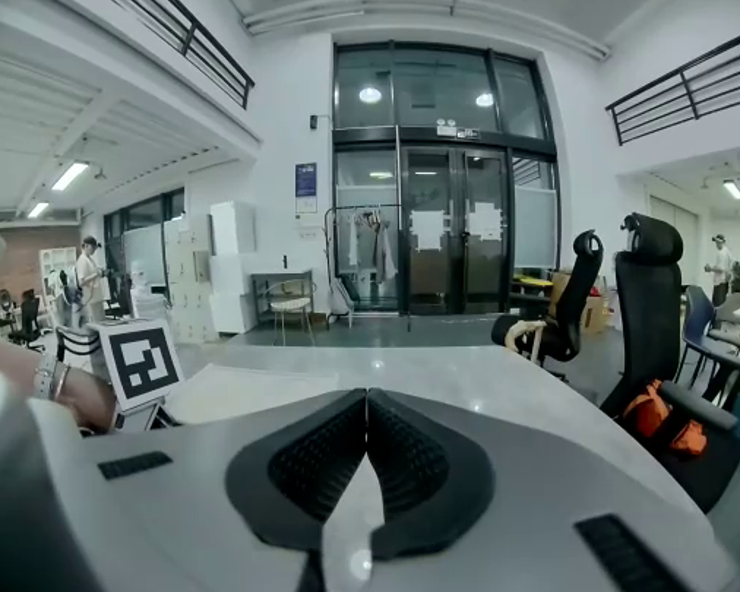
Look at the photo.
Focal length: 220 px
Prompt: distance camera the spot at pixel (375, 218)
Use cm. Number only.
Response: 246.7

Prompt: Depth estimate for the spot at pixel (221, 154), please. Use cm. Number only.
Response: 247.8

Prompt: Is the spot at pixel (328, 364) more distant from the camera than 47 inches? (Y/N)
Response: N.

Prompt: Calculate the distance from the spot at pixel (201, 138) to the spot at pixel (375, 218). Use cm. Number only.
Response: 221.3

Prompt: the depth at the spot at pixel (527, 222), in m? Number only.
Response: 2.791

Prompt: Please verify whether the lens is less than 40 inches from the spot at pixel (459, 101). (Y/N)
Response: N.

